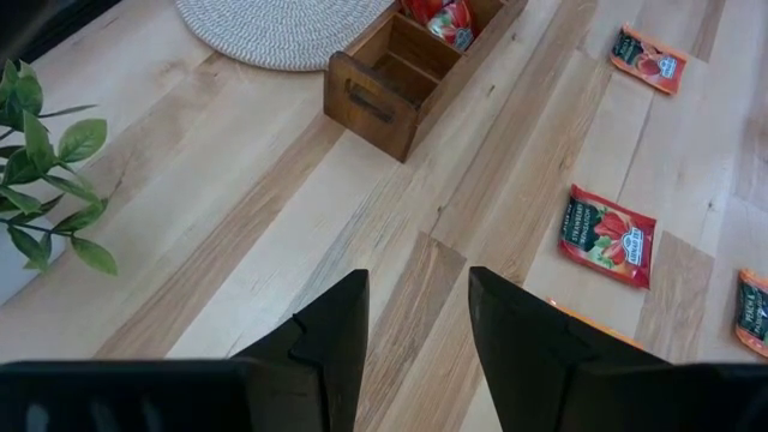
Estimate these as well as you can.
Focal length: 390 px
Prompt: If each half of the frame held a separate inventory, which half's inventory, right or left, would be missing the potted plant?
[A] right [B] left
Response: [A] right

Prompt: Sweeping left in the camera image, does the gripper travel toward or away from the red tea packet at (606, 233)?
[A] toward [B] away from
Response: [B] away from

Prompt: If I flick the red tea sachet at (748, 325) sideways toward whichever left-or-right border of the image is closest, does it go right or left?
[A] left [B] right
Response: [B] right

Prompt: Would denying that the potted plant is to the right of the red tea packet at (606, 233) be a mistake?
[A] yes [B] no
Response: [B] no

